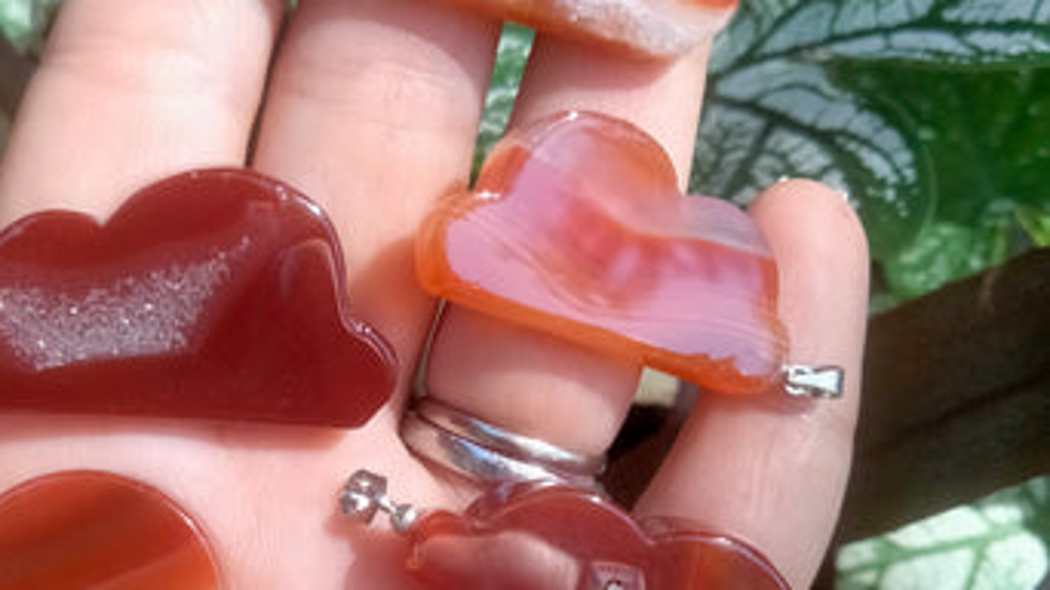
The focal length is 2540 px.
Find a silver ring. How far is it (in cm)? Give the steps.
Location: (492, 450)
Endpoints: (403, 422), (603, 487)
Apparent size = sqrt((603 - 403)**2 + (487 - 422)**2) = 210 px
Real size ~ 2.1 cm
Depth = focal length * real size / apparent size = 2540 * 2.1 / 210 = 25.4 cm
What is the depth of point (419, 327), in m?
0.257
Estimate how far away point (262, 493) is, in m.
0.251
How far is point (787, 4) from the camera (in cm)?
28.0
